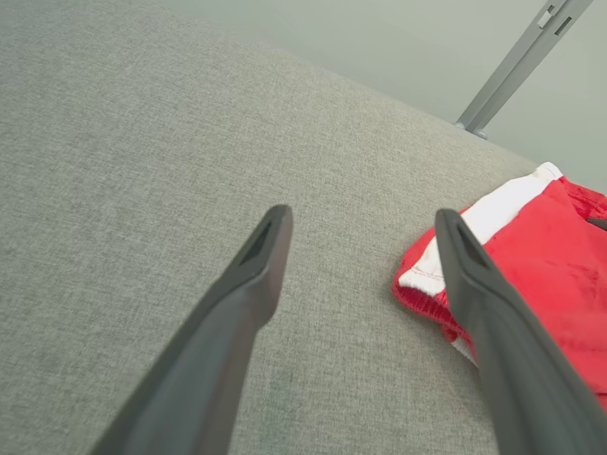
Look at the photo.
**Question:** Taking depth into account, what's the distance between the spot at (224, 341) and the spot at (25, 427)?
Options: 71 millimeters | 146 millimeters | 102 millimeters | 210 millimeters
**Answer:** 102 millimeters

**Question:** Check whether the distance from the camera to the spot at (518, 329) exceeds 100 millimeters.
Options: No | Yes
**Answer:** No

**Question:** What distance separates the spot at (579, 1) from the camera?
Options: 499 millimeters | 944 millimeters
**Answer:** 499 millimeters

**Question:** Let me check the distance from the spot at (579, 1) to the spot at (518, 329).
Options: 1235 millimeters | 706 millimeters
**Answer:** 706 millimeters

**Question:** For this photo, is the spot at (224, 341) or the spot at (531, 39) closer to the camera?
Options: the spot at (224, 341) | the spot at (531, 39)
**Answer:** the spot at (224, 341)

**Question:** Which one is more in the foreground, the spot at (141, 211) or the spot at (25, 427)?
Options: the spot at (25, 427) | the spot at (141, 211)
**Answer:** the spot at (25, 427)

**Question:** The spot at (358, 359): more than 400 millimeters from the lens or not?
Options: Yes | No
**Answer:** No

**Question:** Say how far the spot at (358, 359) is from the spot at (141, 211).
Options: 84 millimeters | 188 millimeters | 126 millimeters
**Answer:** 126 millimeters

